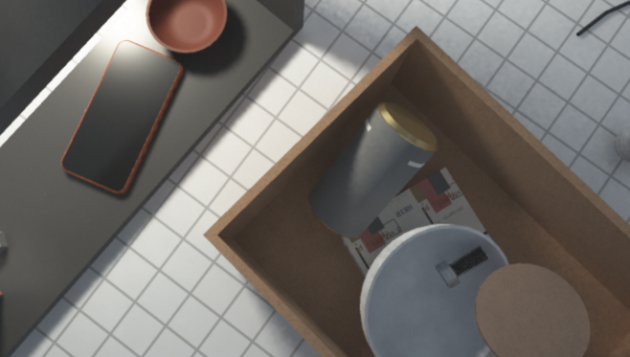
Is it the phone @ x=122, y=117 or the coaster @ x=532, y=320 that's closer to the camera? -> Looking at the phone @ x=122, y=117 and the coaster @ x=532, y=320, what sits nearer the lens is the coaster.
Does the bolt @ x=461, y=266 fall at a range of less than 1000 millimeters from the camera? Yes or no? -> Yes.
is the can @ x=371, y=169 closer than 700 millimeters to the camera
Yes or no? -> Yes.
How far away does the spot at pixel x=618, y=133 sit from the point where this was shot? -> Along the camera's viewing axis, the spot at pixel x=618, y=133 is 576 millimeters out.
